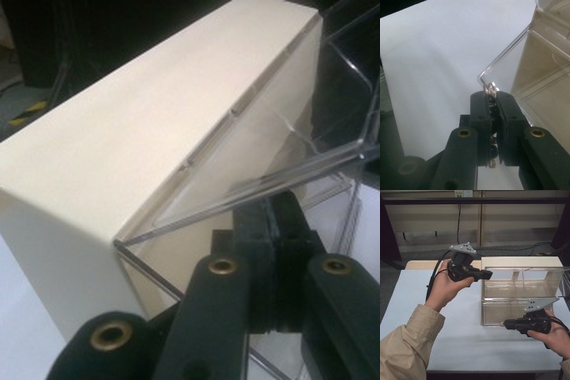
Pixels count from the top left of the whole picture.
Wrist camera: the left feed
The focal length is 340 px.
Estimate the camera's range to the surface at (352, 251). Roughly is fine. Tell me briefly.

Estimated at 41 centimetres.

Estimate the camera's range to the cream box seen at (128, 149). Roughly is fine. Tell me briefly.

Estimated at 14 centimetres.

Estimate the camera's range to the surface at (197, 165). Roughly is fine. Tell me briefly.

Estimated at 15 centimetres.

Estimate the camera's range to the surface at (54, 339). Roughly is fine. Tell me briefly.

Estimated at 33 centimetres.

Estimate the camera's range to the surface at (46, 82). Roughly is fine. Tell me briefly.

Estimated at 171 centimetres.

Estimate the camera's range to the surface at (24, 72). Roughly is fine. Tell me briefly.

Estimated at 170 centimetres.

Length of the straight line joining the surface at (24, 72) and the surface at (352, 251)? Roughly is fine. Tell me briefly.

About 174 centimetres apart.

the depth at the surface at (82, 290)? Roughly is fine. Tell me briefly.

The camera is 14 centimetres from the surface at (82, 290).

